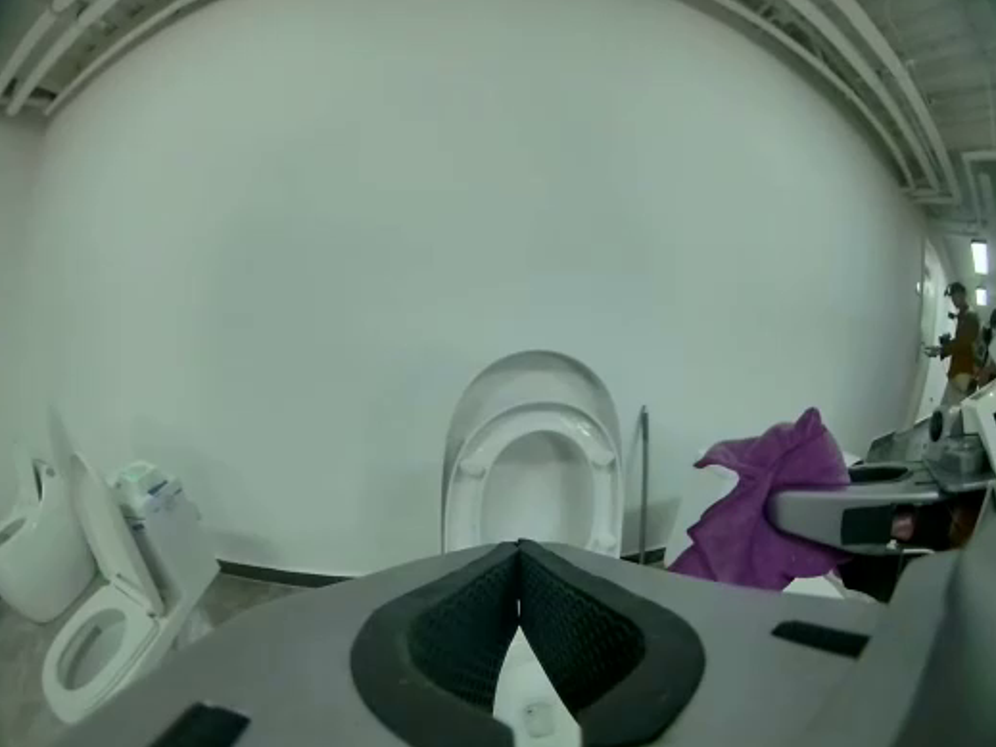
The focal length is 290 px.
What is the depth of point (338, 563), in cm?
97.6
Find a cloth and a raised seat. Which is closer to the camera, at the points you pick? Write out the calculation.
Cloth: at (758, 504), depth ~ 13.9 cm
Raised seat: at (536, 465), depth ~ 60.2 cm
Depths: 13.9 < 60.2
Closer: cloth
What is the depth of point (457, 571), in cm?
8.6
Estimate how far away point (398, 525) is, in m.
0.960
